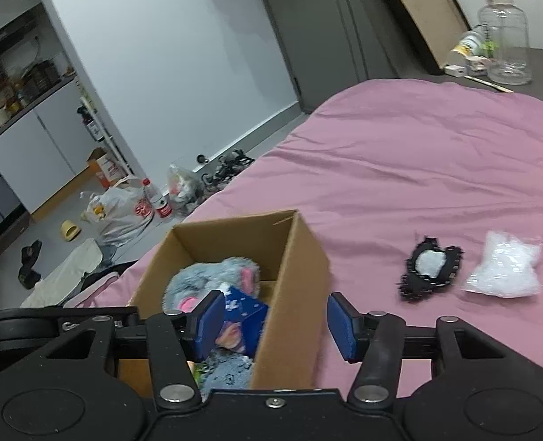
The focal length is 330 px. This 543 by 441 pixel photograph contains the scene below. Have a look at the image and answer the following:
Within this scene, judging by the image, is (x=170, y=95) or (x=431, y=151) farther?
(x=170, y=95)

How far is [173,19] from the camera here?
118.4 cm

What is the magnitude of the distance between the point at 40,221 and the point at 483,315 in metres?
2.657

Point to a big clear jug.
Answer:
(505, 46)

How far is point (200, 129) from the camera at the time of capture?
145.2cm

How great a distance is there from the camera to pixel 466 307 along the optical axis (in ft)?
0.812

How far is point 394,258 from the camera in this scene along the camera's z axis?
12.71 inches

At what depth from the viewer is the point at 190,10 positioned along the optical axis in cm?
120.9

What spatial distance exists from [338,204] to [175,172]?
40.20 inches

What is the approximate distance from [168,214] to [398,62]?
1102 mm

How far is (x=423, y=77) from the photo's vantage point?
2.282 feet

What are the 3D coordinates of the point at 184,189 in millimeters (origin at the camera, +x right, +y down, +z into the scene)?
(-358, -130, 1333)

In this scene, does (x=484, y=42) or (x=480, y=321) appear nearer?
(x=480, y=321)

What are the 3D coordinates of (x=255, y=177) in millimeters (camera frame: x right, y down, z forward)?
(-25, -70, 540)

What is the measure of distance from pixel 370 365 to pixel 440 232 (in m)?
0.297

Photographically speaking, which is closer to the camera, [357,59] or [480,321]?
[480,321]

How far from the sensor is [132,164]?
142.2cm

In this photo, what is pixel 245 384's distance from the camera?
0.252 meters
